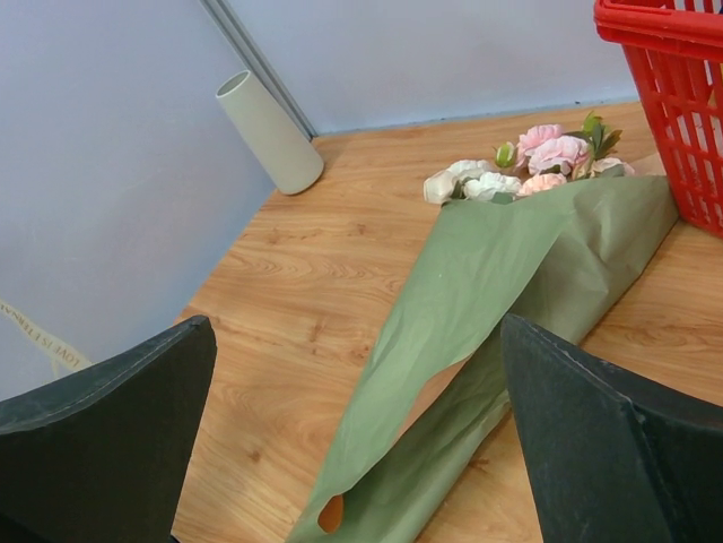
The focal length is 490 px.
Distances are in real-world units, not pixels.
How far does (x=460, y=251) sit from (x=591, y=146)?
188mm

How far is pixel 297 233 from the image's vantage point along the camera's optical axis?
32.12 inches

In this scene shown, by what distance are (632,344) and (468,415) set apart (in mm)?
158

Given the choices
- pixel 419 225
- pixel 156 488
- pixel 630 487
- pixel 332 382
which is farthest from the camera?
pixel 419 225

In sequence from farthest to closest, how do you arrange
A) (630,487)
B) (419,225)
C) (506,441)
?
(419,225)
(506,441)
(630,487)

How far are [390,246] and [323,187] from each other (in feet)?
0.82

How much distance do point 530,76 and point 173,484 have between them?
0.73 metres

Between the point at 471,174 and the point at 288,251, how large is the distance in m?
0.34

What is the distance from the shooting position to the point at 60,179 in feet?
2.39

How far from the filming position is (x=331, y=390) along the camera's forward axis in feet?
1.85

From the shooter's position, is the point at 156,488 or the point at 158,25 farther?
the point at 158,25

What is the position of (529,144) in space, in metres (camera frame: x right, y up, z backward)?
(0.205, 0.155, -0.591)

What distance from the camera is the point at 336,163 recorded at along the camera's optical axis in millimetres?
906

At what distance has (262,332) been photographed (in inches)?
27.25

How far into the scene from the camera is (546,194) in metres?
0.47

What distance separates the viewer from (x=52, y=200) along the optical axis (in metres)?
0.72

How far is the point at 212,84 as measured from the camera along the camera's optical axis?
90.0 centimetres

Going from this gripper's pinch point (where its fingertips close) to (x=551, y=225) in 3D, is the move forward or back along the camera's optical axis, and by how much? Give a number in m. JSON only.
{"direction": "forward", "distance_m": 0.193}

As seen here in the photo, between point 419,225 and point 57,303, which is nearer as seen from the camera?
point 419,225

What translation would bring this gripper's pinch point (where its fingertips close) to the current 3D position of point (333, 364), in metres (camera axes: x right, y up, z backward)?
(-0.026, -0.095, -0.437)

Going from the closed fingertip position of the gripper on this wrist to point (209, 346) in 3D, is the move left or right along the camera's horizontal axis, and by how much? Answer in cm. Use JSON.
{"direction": "left", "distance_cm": 3.8}

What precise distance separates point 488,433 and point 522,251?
17.5cm

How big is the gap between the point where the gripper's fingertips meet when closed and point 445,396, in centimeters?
30.2

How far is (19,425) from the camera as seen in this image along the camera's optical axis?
0.07 m

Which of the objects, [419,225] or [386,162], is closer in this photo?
[419,225]

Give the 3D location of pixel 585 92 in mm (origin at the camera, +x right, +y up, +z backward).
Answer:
(313, 250, -672)

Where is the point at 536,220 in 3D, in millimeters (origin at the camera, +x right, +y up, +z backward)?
(131, 39, -365)
